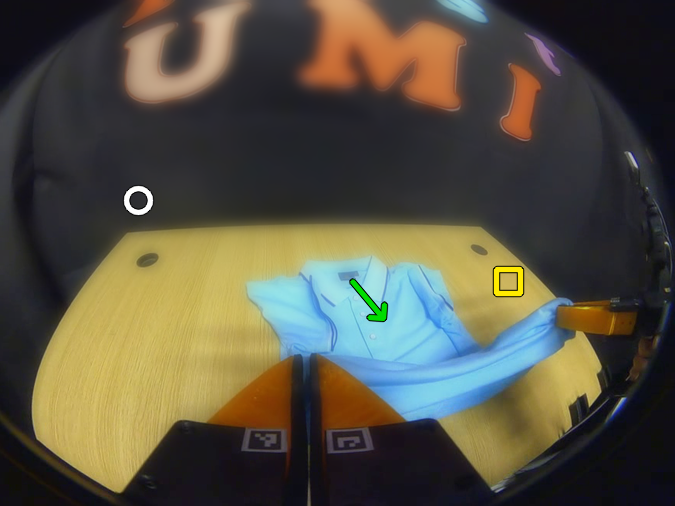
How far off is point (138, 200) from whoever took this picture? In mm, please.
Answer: 426 mm
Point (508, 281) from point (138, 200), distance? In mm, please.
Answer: 922 mm
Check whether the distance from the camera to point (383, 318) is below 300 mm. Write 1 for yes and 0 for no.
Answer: 0
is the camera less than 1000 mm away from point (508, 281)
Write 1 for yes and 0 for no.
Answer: 1
